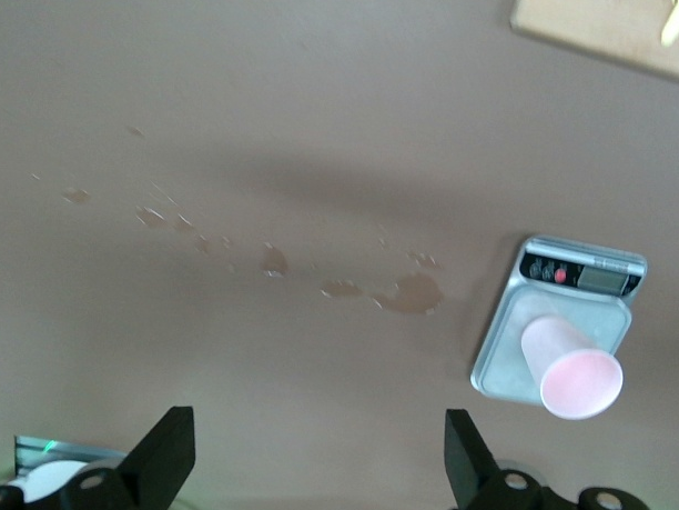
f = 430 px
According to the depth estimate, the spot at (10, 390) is 54 cm from the camera.
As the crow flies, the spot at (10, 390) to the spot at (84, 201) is 28 cm.
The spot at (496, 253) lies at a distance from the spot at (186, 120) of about 35 cm.
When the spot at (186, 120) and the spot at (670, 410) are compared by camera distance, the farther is the spot at (670, 410).
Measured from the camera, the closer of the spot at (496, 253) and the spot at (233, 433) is the spot at (496, 253).
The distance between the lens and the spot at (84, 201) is 45 cm.
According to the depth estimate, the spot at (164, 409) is 55 cm from the camera.
